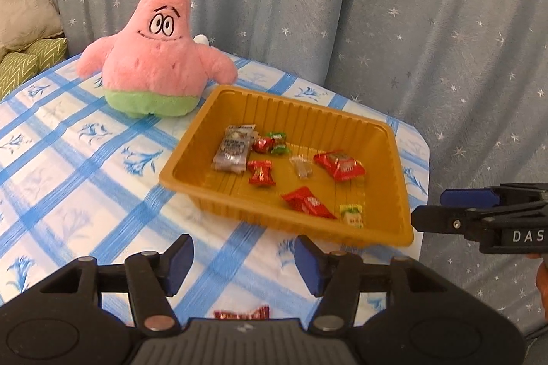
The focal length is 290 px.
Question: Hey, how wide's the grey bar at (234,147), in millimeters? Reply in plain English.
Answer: Measured across, the grey bar at (234,147) comes to 41 mm.

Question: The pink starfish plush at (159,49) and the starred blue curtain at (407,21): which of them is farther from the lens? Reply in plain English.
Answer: Between the pink starfish plush at (159,49) and the starred blue curtain at (407,21), the greater distance from the camera belongs to the starred blue curtain.

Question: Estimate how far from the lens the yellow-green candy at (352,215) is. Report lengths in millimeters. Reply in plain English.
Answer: In this image, the depth of the yellow-green candy at (352,215) is roughly 341 mm.

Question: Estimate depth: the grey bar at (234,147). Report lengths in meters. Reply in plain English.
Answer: The camera sees the grey bar at (234,147) at a depth of 0.385 m.

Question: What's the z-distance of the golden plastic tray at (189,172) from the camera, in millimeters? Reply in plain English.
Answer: The distance between the lens and the golden plastic tray at (189,172) is 330 mm.

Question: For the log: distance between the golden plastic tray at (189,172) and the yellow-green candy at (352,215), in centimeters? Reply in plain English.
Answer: From the golden plastic tray at (189,172) to the yellow-green candy at (352,215) it is 20.7 cm.

